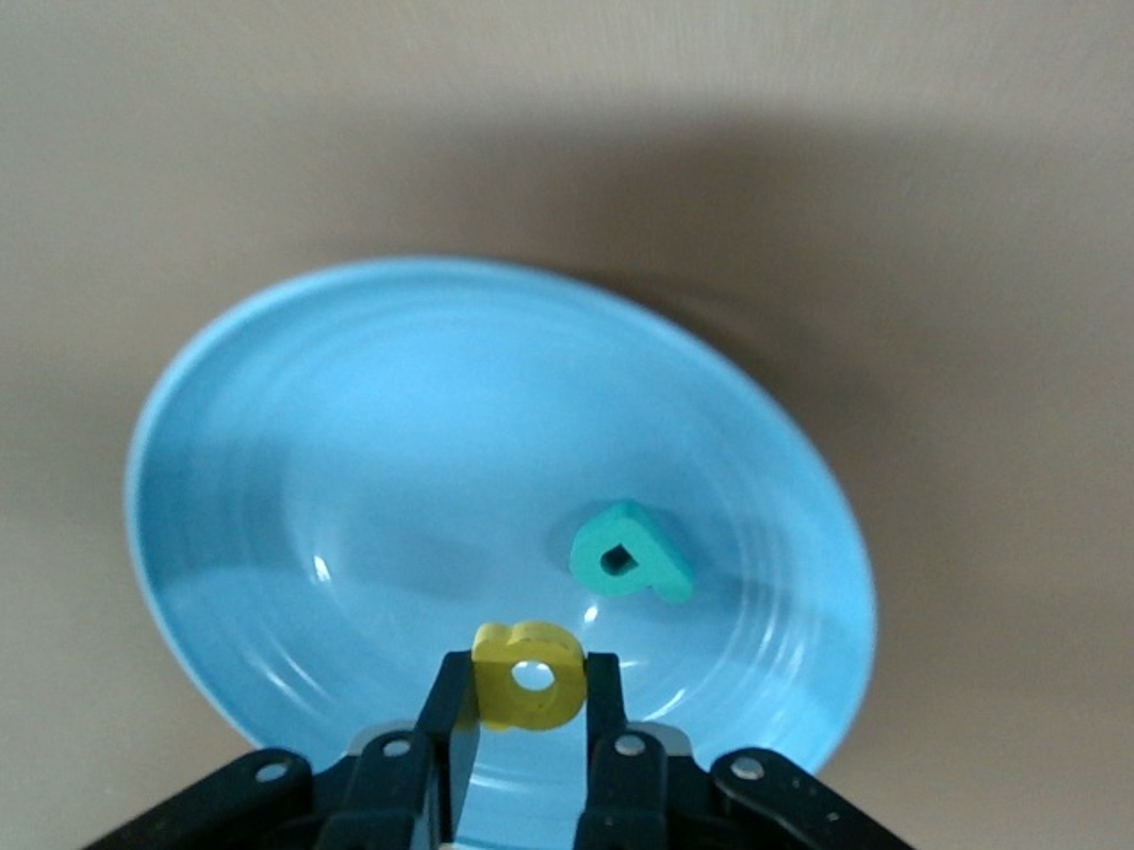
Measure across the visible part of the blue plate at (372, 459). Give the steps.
Real size ~ 18.1 cm
Edge pixels: (128, 512), (851, 515)
Size in pixels = sqrt((851 - 128)**2 + (515 - 512)**2) = 723 px
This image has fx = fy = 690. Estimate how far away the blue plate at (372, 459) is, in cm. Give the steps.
Depth = focal length * real size / size in pixels = 690 * 18.1 / 723 = 17.3 cm
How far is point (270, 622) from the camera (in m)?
0.215
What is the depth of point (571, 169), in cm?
15.3
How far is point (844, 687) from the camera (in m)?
0.173
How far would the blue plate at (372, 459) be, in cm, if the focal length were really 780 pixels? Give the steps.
Depth = focal length * real size / size in pixels = 780 * 18.1 / 723 = 19.5 cm
